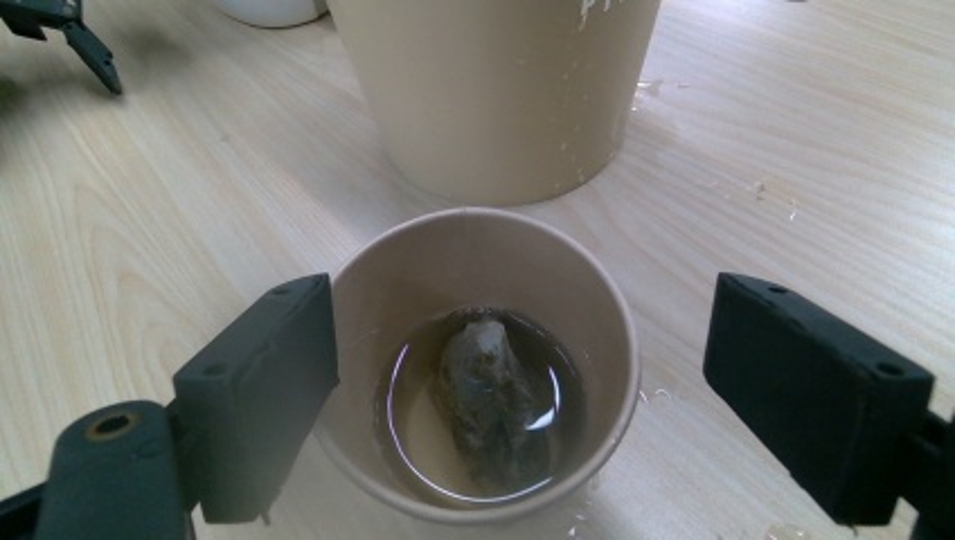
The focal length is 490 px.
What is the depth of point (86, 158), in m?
0.288
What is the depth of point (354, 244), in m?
0.232
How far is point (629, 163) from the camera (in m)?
0.250
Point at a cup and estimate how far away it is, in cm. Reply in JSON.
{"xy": [469, 257], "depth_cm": 14.0}
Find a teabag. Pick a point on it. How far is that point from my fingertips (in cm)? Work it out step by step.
Where the fingertips would meet: at (515, 297), depth: about 11.2 cm
Teabag: at (489, 401), depth: about 13.6 cm
Ahead = object depth - fingertip depth = 13.6 - 11.2 = 2.4 cm
Right of the fingertips: about -0.5 cm
Down from the fingertips: about 3.0 cm
Straight-line distance = sqrt(ahead^2 + right^2 + down^2) = sqrt(2.4^2 + (-0.5)^2 + 3.0^2) = 3.9 cm
